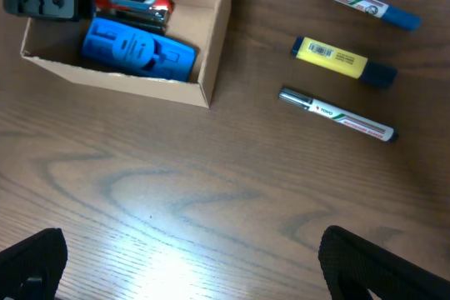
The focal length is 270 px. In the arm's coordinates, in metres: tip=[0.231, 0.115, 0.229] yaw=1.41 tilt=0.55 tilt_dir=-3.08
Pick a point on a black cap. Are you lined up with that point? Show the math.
Black cap: at (378, 75)
Spot straight below the gripper: (216, 197)
Offset right in the picture ≈ 0.184 m
Offset up in the picture ≈ 0.139 m
Picture right, in the arm's axes = (cos(yaw), sin(yaw)) = (cos(1.41), sin(1.41)) = (0.160, 0.987)
Picture up, in the arm's axes = (-sin(yaw), cos(yaw)) = (-0.987, 0.160)
Move = offset right × picture right + offset up × picture up = 0.184 × (0.160, 0.987) + 0.139 × (-0.987, 0.160) = (-0.108, 0.204) m
Target = tip + move = (0.231, 0.115) + (-0.108, 0.204) = (0.123, 0.319) m
Length of the move = √((-0.108)² + 0.204²) = 0.231 m
Lined up (within 0.02 m)? 0.231 ≥ 0.02, so no
